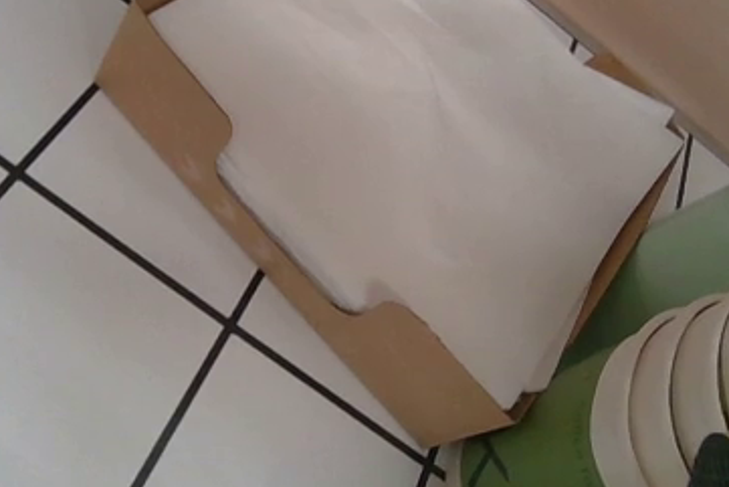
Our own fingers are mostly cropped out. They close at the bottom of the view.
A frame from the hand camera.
How far away along the pointing direction is the napkin box at (388, 346) from the gripper fingertips? Tell me briefly.
Answer:
The napkin box at (388, 346): 171 mm.
How much lateral travel brings the tool tip in line with the napkin box at (388, 346)? Reply in plain English.
Answer:
33 mm right to line up with the napkin box at (388, 346).
